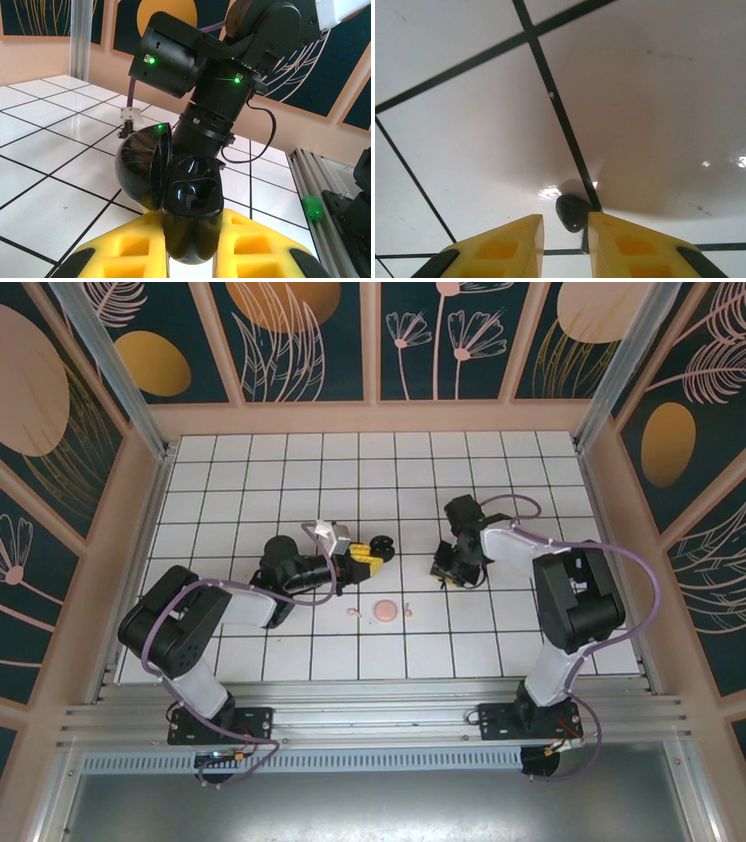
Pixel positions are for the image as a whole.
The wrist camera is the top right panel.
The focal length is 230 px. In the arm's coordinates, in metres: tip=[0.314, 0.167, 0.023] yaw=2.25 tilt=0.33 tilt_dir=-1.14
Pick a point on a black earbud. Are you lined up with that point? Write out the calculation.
Black earbud: at (573, 213)
Going straight down, the gripper lands at: (568, 218)
Offset right in the picture ~ 0.001 m
Offset up in the picture ~ 0.002 m
Picture right, in the arm's axes = (cos(yaw), sin(yaw)) = (cos(2.25), sin(2.25)) = (-0.628, 0.778)
Picture up, in the arm's axes = (-sin(yaw), cos(yaw)) = (-0.778, -0.628)
Move = offset right * picture right + offset up * picture up = 0.001 * (-0.628, 0.778) + 0.002 * (-0.778, -0.628) = (-0.002, 0.000) m
New position = tip + move = (0.314, 0.167) + (-0.002, 0.000) = (0.312, 0.167) m
Length of the move = sqrt((-0.002)**2 + 0.000**2) = 0.002 m
Lined up (within 0.02 m)? 0.002 < 0.02, so yes
